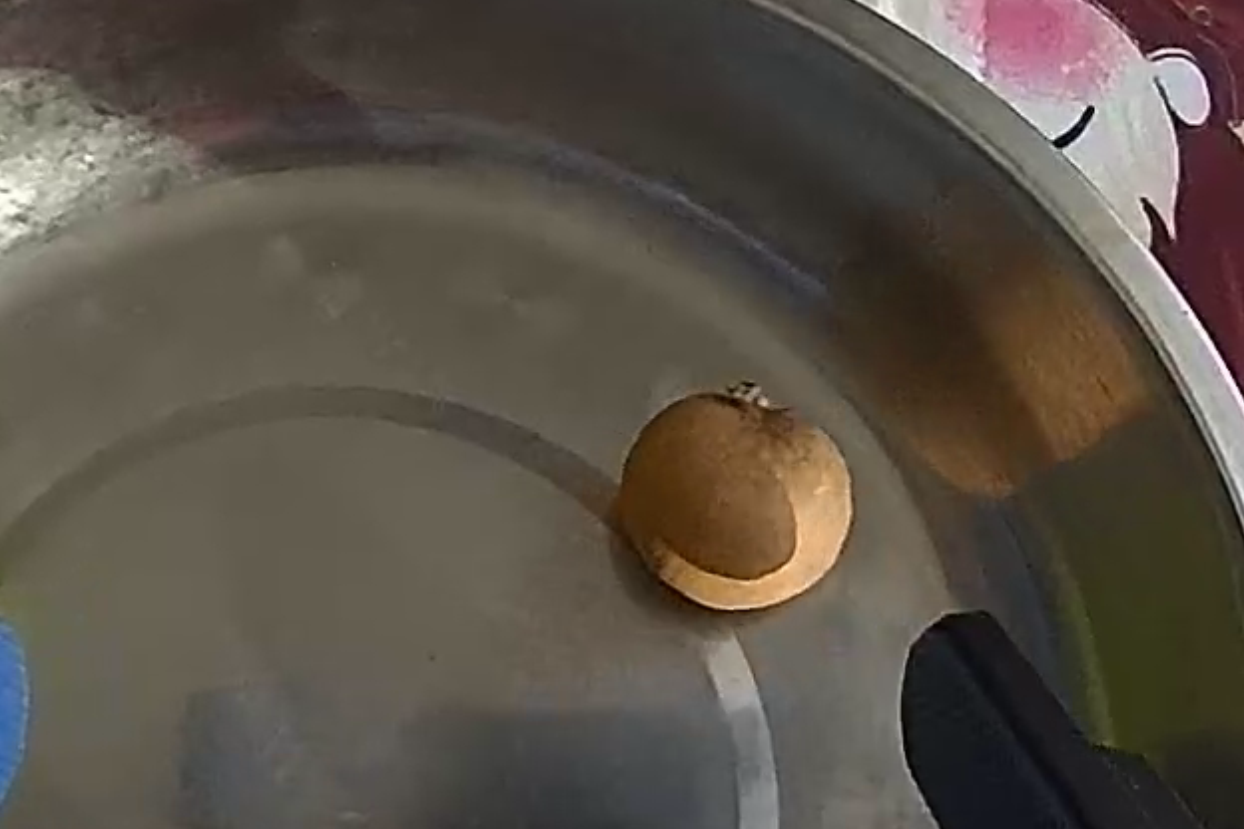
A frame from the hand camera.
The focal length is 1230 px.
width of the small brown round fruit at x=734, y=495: 3 centimetres
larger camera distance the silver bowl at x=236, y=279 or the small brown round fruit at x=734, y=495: the silver bowl
